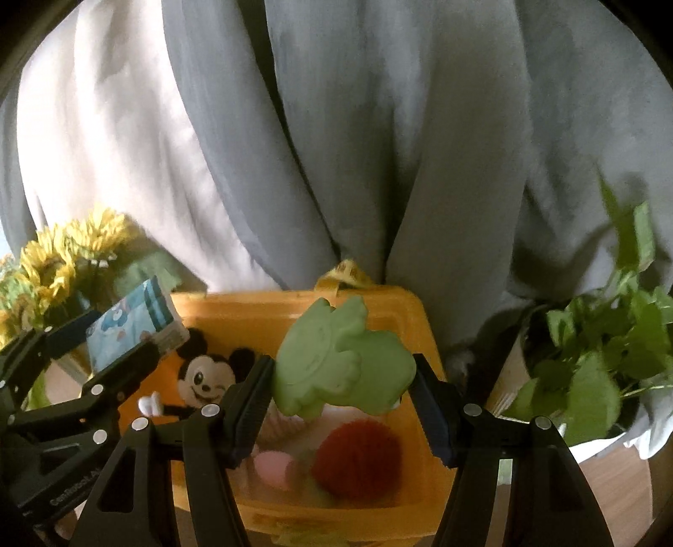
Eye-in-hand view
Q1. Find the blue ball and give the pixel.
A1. not in this picture

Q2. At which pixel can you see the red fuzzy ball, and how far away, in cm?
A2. [358, 459], 17.6 cm

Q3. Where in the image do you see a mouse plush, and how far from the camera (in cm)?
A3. [202, 379], 20.1 cm

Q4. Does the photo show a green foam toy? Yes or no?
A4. yes

